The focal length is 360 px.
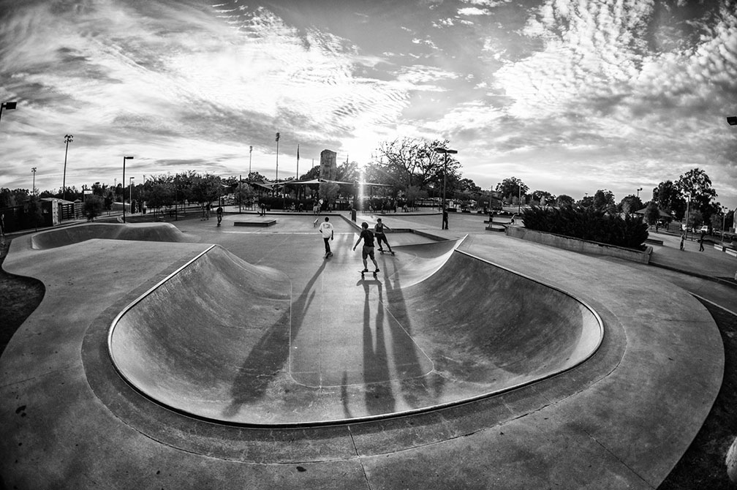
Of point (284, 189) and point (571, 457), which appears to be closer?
point (571, 457)

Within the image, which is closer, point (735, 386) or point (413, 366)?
point (735, 386)

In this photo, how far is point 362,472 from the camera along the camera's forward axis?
2.75 metres

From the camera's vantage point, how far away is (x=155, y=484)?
8.59 feet

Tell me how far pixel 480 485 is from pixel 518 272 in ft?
19.0

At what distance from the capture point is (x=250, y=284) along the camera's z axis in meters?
9.36

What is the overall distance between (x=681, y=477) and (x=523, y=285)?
4.64 metres

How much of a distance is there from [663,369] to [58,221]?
39542 millimetres

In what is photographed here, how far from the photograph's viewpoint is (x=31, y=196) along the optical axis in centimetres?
3244

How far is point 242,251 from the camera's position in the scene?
48.3 feet

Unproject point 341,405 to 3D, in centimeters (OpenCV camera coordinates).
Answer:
(-35, 203, 457)

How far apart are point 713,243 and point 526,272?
26642 millimetres

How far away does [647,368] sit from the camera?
404cm

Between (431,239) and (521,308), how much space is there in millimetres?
12030

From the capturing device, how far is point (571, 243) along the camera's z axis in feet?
51.4

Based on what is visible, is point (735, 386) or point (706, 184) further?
point (706, 184)

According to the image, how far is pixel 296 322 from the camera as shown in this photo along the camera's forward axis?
24.1ft

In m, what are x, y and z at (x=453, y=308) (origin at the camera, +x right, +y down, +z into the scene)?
(1.88, 1.41, 7.97)

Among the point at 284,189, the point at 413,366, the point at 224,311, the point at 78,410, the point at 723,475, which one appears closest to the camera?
the point at 723,475

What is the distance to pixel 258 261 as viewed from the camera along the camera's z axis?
12805 mm

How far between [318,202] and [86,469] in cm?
3812

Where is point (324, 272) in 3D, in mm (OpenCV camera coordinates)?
(-1390, 862, 11336)

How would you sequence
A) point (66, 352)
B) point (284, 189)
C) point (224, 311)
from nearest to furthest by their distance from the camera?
point (66, 352) < point (224, 311) < point (284, 189)
